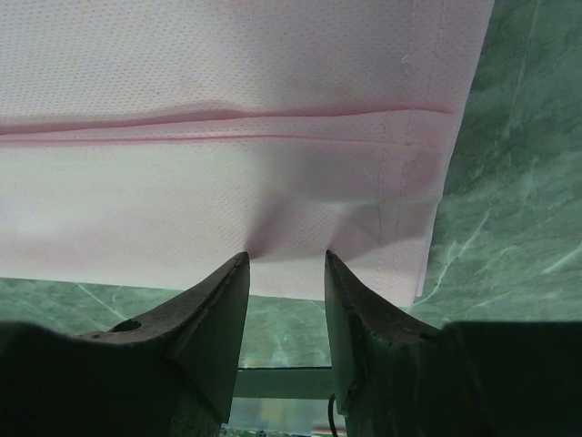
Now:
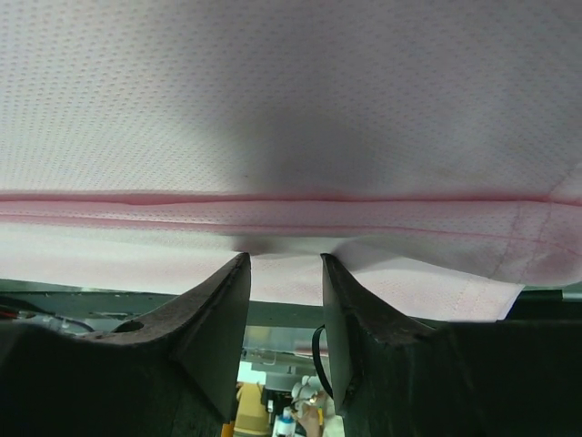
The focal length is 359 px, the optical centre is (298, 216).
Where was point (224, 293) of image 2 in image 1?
on the gripper
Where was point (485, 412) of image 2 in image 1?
on the gripper
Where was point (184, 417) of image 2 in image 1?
on the gripper
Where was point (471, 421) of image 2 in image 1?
on the gripper
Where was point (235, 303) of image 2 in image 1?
on the gripper
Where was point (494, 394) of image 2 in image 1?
on the gripper
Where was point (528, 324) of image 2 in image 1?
on the gripper
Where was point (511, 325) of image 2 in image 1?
on the gripper
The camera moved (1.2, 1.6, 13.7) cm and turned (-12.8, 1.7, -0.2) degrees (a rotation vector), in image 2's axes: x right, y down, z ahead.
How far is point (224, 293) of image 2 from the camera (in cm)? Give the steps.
In image 1: it moves with the camera, so can't triangulate
Depth by eye ≈ 10.0 cm
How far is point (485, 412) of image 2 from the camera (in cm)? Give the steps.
In image 1: it moves with the camera, so can't triangulate
Depth by eye ≈ 2.9 cm
